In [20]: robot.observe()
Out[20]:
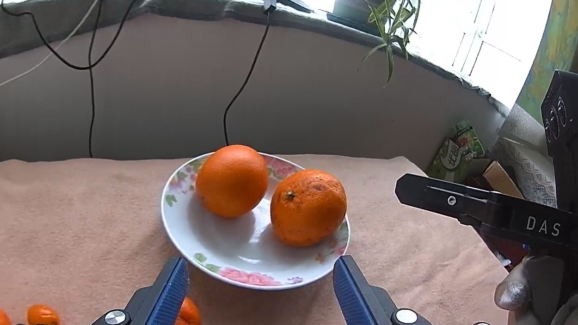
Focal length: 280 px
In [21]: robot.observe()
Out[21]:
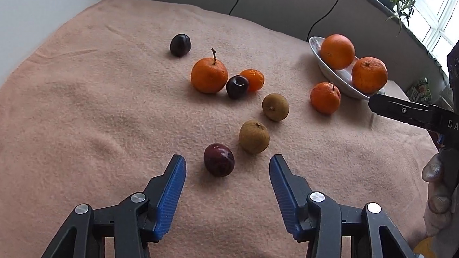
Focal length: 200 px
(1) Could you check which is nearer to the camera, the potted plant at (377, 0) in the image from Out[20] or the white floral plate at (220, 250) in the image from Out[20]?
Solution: The white floral plate.
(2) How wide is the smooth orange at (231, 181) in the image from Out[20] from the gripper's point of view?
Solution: About 6.3 cm.
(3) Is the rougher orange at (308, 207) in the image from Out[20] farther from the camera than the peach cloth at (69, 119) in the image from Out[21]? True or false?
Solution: True.
